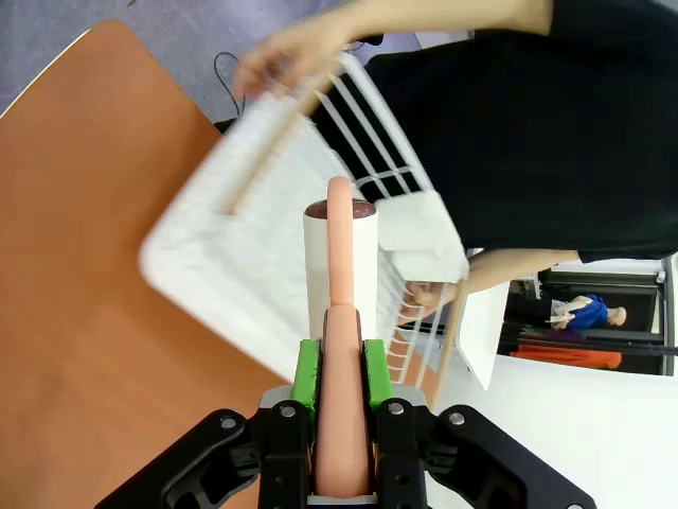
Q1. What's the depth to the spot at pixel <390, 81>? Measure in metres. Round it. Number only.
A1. 0.61

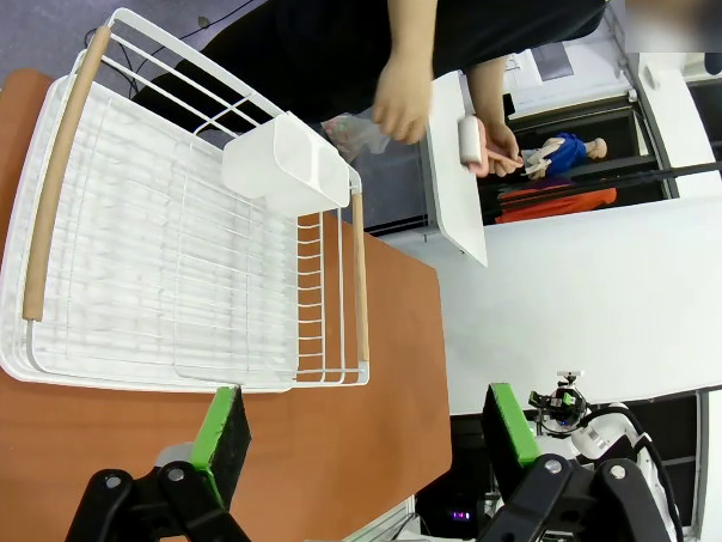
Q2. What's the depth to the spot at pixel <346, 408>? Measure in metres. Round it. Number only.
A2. 0.73

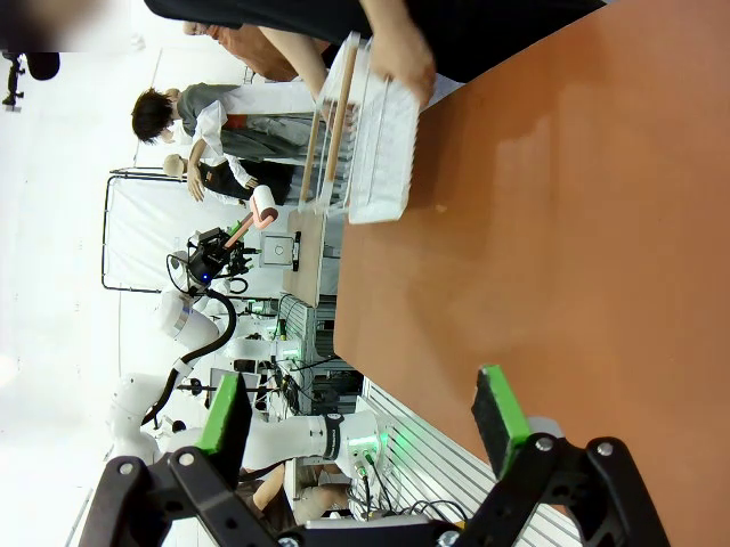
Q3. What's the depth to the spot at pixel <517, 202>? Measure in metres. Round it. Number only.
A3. 0.55

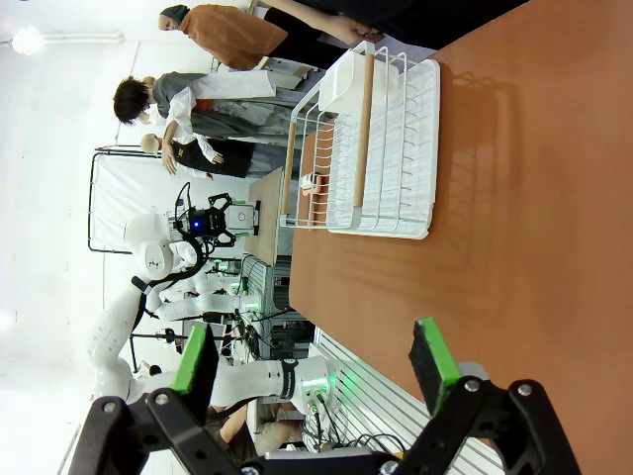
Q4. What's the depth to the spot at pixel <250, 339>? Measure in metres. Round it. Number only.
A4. 2.28

